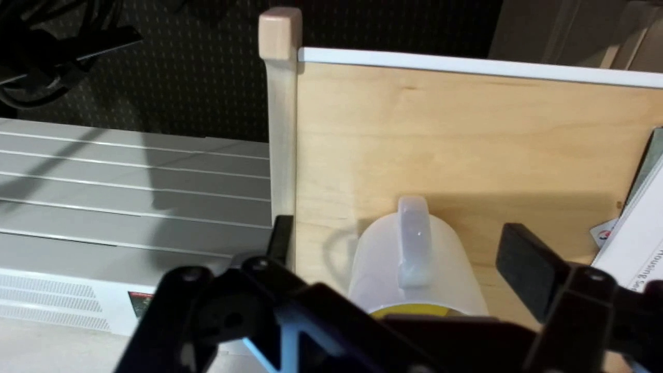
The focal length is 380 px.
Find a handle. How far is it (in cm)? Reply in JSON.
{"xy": [415, 245], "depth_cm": 23.5}
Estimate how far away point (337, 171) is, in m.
0.288
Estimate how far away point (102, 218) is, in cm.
66.0
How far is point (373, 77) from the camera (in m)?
0.247
